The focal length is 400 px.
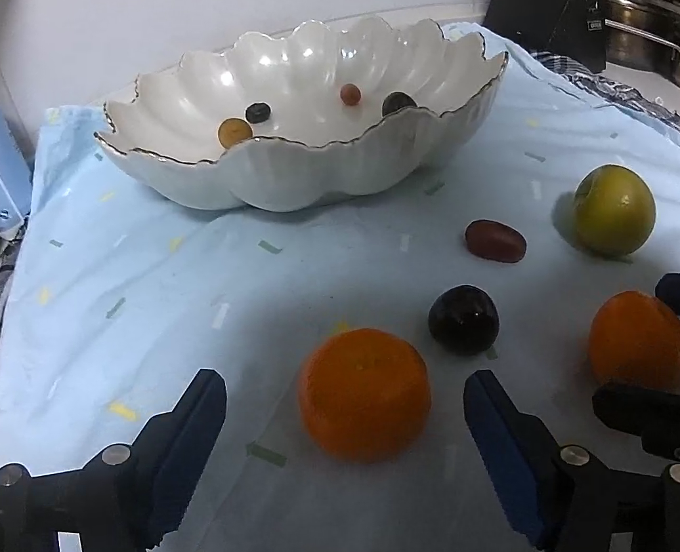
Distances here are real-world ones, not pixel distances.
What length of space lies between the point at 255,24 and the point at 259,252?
291 mm

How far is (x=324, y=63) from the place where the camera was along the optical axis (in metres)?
0.35

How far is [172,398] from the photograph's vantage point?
153 millimetres

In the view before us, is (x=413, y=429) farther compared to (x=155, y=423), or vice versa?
(x=413, y=429)

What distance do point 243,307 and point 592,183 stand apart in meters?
0.18

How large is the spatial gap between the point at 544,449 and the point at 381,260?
13.4cm

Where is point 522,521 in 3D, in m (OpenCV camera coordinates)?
(0.038, 0.052, 0.067)

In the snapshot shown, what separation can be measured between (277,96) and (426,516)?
0.35 m

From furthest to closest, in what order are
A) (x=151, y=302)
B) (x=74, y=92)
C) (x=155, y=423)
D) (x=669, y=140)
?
(x=74, y=92), (x=669, y=140), (x=151, y=302), (x=155, y=423)

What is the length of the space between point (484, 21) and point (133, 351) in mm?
574

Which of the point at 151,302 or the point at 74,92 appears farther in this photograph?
the point at 74,92

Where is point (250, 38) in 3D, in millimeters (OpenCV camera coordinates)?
(-90, -236, 344)

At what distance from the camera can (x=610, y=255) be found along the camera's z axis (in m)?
0.18

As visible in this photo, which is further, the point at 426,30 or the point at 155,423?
the point at 426,30

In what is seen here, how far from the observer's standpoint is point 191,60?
1.044ft

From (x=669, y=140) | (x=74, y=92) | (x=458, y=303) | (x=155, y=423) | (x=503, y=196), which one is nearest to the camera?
(x=155, y=423)

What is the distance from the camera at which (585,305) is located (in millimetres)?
163

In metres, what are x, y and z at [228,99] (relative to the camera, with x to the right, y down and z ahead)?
(-0.103, -0.161, 0.334)

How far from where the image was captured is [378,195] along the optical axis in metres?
0.23

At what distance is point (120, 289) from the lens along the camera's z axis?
20.0 centimetres

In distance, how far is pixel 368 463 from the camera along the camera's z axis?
130 mm

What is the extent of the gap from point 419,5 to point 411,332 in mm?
470

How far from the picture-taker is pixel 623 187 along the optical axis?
15.9 centimetres
